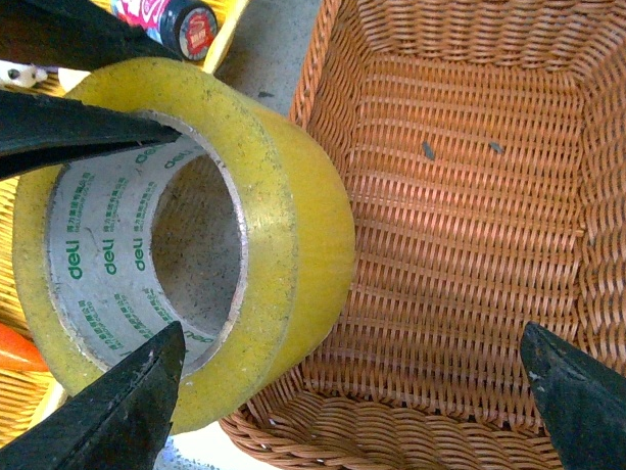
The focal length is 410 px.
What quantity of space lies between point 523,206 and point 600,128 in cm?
8.1

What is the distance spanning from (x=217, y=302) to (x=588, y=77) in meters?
0.327

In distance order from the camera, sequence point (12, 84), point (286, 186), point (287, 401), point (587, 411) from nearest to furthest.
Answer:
point (587, 411) < point (286, 186) < point (287, 401) < point (12, 84)

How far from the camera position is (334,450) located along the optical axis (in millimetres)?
194

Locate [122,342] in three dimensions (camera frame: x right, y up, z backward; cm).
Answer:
(-6.8, -3.8, -14.2)

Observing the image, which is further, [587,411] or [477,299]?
[477,299]

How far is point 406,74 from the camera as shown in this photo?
12.98 inches

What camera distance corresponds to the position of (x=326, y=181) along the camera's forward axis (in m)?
0.129

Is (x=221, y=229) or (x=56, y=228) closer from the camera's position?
(x=56, y=228)

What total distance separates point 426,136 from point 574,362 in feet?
0.828

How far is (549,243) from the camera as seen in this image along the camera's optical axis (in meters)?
0.271

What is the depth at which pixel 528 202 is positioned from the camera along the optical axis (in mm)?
284

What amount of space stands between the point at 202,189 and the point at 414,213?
0.532 feet

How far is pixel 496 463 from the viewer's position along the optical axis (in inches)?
8.05

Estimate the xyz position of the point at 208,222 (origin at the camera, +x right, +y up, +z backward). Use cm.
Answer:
(-7.9, 1.0, -31.0)

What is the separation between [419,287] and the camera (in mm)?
267

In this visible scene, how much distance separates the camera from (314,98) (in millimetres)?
265

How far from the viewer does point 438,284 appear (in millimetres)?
267

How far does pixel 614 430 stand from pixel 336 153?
0.246 m

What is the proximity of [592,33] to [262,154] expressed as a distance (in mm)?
320

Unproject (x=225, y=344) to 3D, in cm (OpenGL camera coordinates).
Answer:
(-2.4, -3.0, -11.1)

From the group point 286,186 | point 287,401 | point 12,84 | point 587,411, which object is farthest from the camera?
point 12,84

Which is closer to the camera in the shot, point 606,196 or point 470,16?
point 606,196
